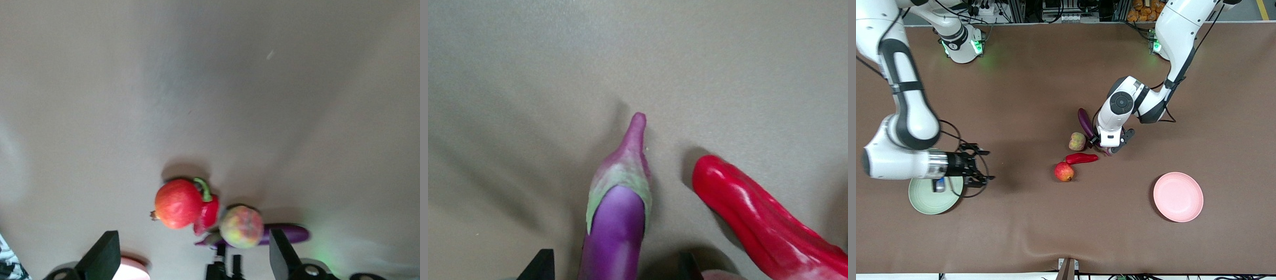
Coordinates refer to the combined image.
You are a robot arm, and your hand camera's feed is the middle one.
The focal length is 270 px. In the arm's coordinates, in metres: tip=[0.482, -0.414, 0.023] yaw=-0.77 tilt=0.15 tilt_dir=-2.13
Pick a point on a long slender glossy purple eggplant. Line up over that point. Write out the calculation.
Long slender glossy purple eggplant: at (609, 258)
Spot straight below the gripper: (616, 272)
Error right in the image: about -0.003 m
Error up in the image: about 0.013 m
Image right, in the arm's axes = (cos(yaw), sin(yaw)) = (cos(-0.77), sin(-0.77)) = (0.718, -0.696)
Image up, in the arm's axes = (-sin(yaw), cos(yaw)) = (0.696, 0.718)
Move = error right * image right + error up * image up = -0.003 * (0.718, -0.696) + 0.013 * (0.696, 0.718) = (0.007, 0.011) m
Target = tip + move = (0.482, -0.414) + (0.007, 0.011) = (0.489, -0.403) m
Distance to move = sqrt(0.007^2 + 0.011^2) = 0.013 m
Lined up to begin with (within 0.02 m)? 0.013 < 0.02, so yes
